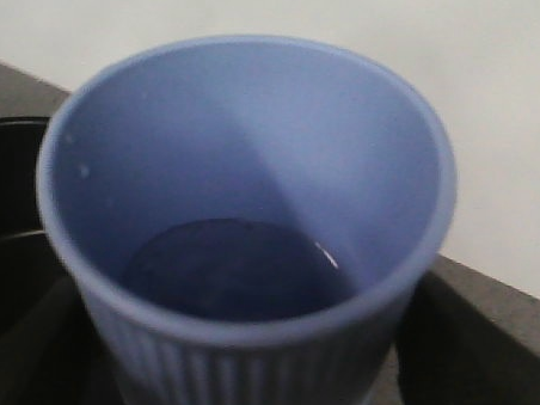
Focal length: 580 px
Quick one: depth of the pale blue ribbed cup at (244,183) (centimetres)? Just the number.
16.8
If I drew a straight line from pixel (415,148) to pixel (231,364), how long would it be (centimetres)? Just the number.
6.3
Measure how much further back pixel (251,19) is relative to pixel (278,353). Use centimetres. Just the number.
36.2
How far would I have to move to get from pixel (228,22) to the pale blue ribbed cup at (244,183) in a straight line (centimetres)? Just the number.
32.3
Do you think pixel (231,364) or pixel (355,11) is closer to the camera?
pixel (231,364)
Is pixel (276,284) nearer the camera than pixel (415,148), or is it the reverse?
pixel (415,148)
